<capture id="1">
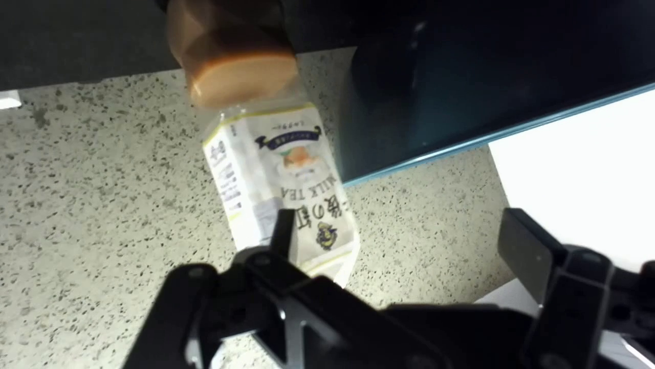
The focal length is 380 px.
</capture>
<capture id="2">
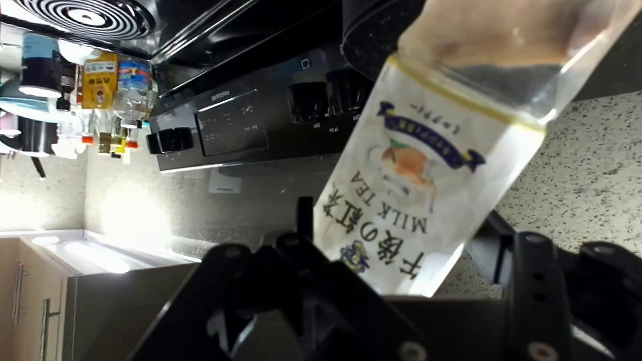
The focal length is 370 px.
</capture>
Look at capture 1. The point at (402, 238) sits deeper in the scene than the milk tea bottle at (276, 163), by 23.2 cm.
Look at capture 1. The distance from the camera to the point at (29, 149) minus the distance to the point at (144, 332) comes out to 22.0 cm.
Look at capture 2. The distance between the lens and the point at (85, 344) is 84.6 cm.
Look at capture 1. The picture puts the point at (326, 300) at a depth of 8.9 cm.
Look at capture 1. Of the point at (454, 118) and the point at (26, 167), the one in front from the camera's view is the point at (454, 118).
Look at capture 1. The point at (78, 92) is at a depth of 32.6 cm.
